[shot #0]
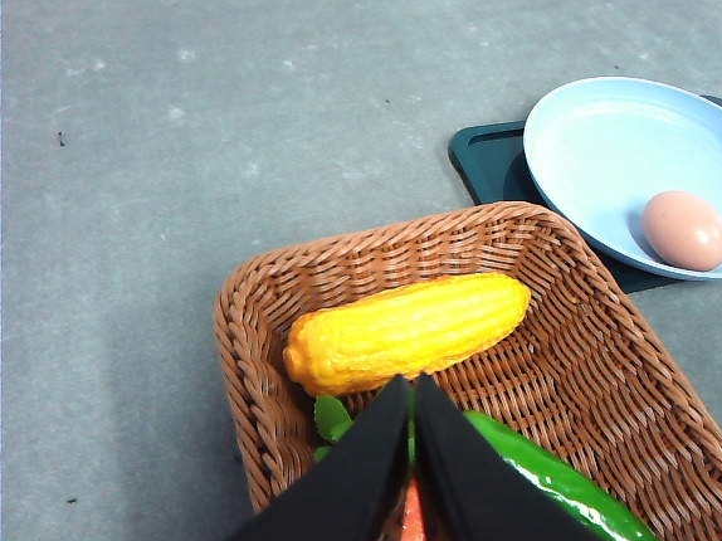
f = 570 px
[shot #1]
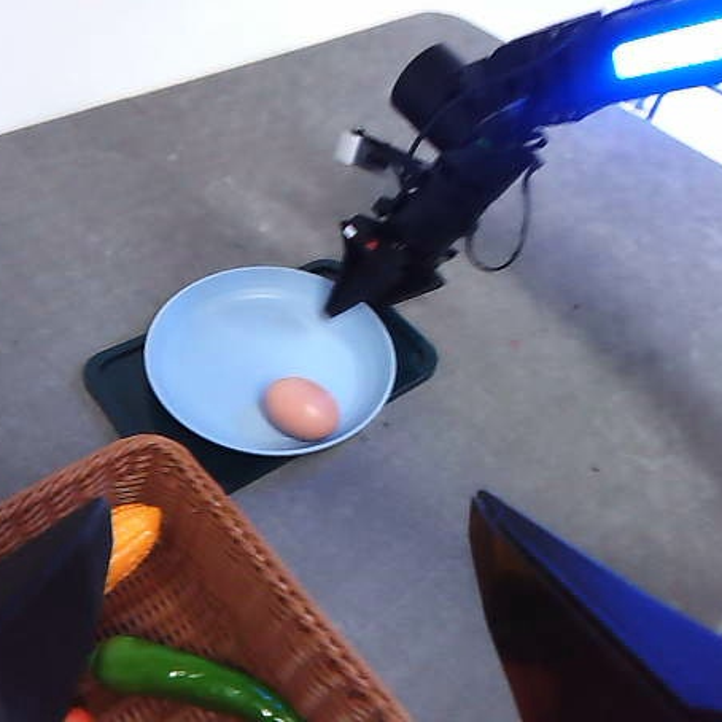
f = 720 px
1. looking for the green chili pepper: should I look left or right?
left
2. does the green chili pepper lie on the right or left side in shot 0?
right
